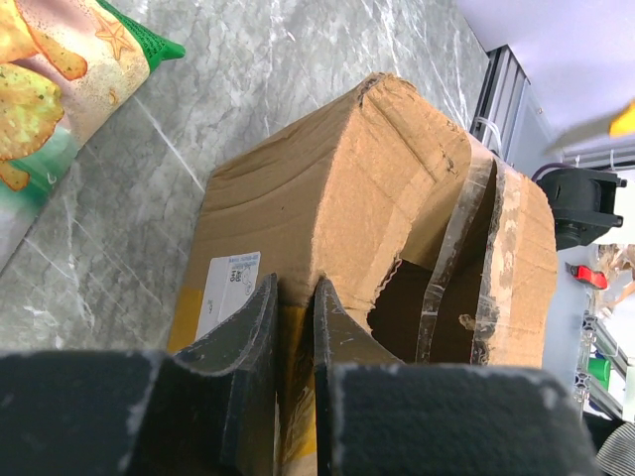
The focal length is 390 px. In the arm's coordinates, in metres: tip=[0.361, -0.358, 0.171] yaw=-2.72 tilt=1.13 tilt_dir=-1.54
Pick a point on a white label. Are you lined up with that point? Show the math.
White label: at (230, 285)
Spot straight below the gripper: (229, 284)
Gap right in the image ≈ -0.003 m
Gap up in the image ≈ 0.000 m
Image right, in the arm's axes = (cos(yaw), sin(yaw)) = (cos(-2.72), sin(-2.72)) = (-0.912, -0.409)
Image up, in the arm's axes = (-sin(yaw), cos(yaw)) = (0.409, -0.912)
Move = gap right * image right + gap up * image up = -0.003 * (-0.912, -0.409) + 0.000 * (0.409, -0.912) = (0.003, 0.001) m
Target = tip + move = (0.361, -0.358) + (0.003, 0.001) = (0.364, -0.357) m
Distance to move = sqrt(0.003^2 + 0.001^2) = 0.003 m
Lined up (within 0.02 m)? 0.003 < 0.02, so yes
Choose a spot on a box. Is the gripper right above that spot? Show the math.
Box: at (347, 195)
Spot straight below the gripper: (229, 284)
Gap right in the image ≈ 0.006 m
Gap up in the image ≈ 0.033 m
Image right, in the arm's axes = (cos(yaw), sin(yaw)) = (cos(-2.72), sin(-2.72)) = (-0.912, -0.409)
Image up, in the arm's axes = (-sin(yaw), cos(yaw)) = (0.409, -0.912)
Move = gap right * image right + gap up * image up = 0.006 * (-0.912, -0.409) + 0.033 * (0.409, -0.912) = (0.008, -0.033) m
Target = tip + move = (0.361, -0.358) + (0.008, -0.033) = (0.369, -0.391) m
Distance to move = sqrt(0.008^2 + (-0.033)^2) = 0.034 m
Lined up (within 0.02 m)? 0.034 >= 0.02, so no
